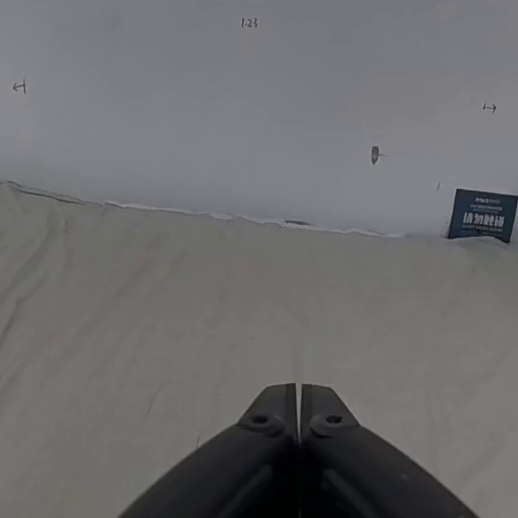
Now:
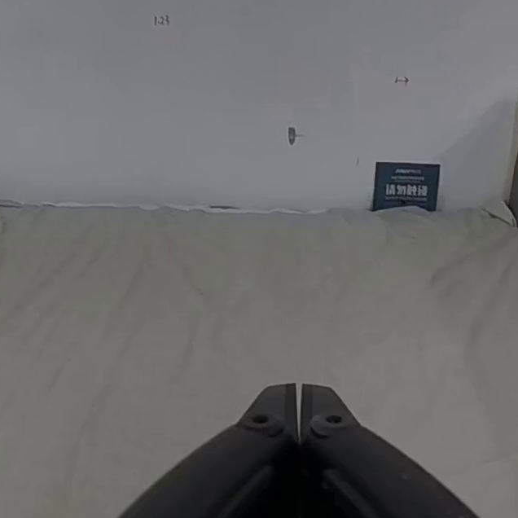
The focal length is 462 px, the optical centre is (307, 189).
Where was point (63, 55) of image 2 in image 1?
[140, 49]
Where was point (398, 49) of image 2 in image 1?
[488, 74]
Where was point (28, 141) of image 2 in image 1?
[92, 135]
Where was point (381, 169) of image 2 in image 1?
[461, 196]
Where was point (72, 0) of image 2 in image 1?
out of view
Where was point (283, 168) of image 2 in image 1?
[362, 186]
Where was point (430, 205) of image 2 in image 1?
[505, 237]
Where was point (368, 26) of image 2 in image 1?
[460, 48]
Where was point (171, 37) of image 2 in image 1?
[257, 40]
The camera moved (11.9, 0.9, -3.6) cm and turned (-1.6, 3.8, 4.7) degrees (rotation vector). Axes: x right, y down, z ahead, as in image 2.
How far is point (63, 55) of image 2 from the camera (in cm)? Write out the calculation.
Same point in image 1: (140, 49)
Lens distortion: too large to triangulate
Estimated depth ≈ 106.8 cm
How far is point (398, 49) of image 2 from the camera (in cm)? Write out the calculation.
Same point in image 1: (488, 74)
Lens distortion: too large to triangulate
Estimated depth ≈ 111.9 cm
